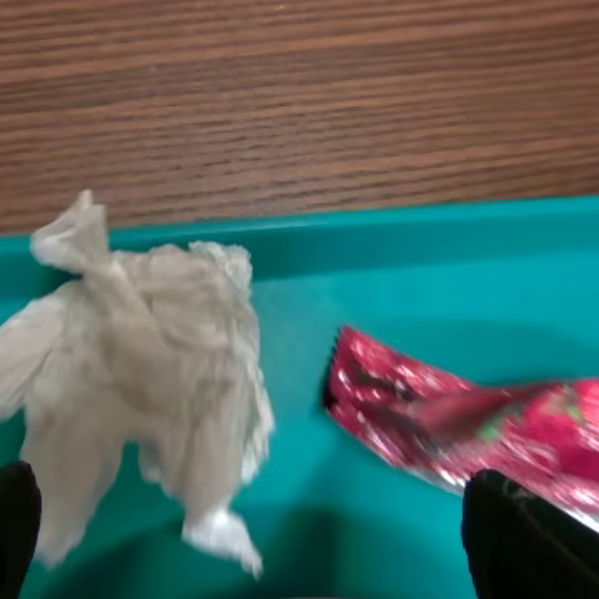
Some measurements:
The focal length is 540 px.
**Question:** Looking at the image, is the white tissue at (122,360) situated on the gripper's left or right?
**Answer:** left

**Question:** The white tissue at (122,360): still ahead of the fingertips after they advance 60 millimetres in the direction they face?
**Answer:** no

